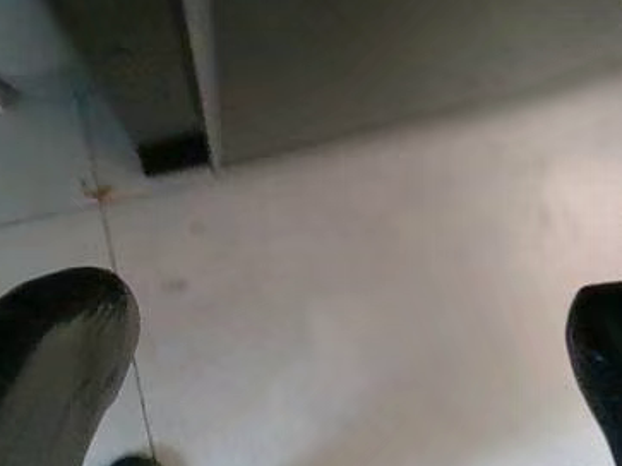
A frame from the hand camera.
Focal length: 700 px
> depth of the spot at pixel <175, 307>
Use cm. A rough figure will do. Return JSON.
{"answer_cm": 65}
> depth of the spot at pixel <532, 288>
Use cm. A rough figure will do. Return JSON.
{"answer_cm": 70}
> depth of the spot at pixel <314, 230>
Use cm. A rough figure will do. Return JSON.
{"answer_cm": 68}
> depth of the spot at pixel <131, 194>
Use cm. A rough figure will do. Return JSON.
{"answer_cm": 66}
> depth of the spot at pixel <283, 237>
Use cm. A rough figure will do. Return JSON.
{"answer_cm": 67}
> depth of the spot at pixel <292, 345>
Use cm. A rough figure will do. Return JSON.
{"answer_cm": 66}
